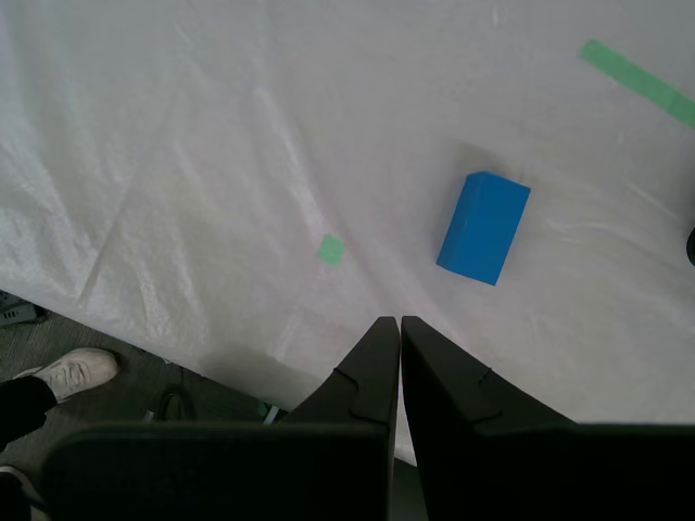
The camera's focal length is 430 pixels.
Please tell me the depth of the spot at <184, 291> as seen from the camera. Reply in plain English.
0.347 meters.
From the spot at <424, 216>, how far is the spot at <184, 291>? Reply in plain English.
That's roughly 0.207 meters.
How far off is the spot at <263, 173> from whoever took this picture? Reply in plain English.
Roughly 0.341 meters from the viewpoint.
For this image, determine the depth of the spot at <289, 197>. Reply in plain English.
Roughly 0.345 meters.
